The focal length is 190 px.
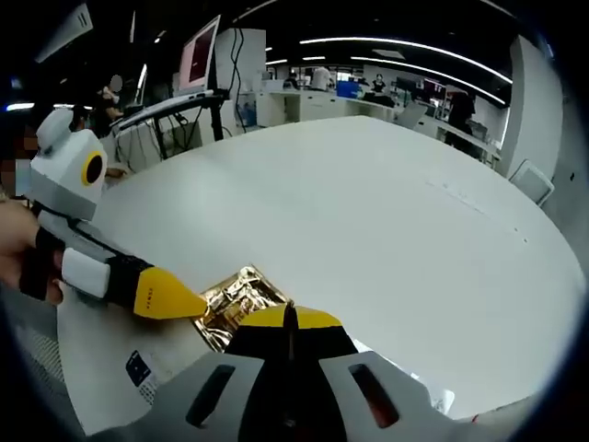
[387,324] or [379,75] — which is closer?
[387,324]

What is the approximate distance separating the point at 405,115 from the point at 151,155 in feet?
7.88

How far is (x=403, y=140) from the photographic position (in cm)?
51.2

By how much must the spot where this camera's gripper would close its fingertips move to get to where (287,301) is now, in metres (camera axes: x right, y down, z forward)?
(-0.014, 0.001, 0.002)

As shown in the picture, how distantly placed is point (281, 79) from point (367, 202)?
146.61 inches

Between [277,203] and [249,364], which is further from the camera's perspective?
[277,203]

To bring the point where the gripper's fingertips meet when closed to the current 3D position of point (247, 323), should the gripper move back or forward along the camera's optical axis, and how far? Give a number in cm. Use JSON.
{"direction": "back", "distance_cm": 4.4}

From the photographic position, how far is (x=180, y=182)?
10.76 inches

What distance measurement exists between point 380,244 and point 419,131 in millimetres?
2029

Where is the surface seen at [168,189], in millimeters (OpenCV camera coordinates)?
(-193, -51, 259)

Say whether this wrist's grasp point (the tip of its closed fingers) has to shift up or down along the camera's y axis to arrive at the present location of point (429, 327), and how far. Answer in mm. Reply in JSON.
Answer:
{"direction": "down", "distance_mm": 25}

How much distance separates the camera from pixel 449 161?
1.351 ft

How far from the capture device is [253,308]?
0.13m

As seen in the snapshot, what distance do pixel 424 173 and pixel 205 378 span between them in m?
0.42

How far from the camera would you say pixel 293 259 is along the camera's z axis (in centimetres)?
16.2

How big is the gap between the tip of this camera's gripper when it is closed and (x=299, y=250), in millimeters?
51

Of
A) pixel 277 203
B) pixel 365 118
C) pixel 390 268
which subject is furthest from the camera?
pixel 365 118

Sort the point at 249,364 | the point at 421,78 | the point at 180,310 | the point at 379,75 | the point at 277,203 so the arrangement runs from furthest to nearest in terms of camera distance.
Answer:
the point at 379,75, the point at 421,78, the point at 277,203, the point at 180,310, the point at 249,364

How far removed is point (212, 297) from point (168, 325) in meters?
0.04

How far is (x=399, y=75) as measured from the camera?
3.25m

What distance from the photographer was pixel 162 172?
0.32 meters

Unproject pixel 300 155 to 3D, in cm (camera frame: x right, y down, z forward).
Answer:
(1.5, -12.3, 34.7)

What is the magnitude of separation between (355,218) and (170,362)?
21.4 cm

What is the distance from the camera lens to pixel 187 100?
1.229 ft

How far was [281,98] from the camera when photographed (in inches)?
121.11

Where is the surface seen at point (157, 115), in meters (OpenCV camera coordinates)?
(-0.337, -0.266, 0.349)

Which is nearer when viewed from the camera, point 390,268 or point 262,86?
point 390,268
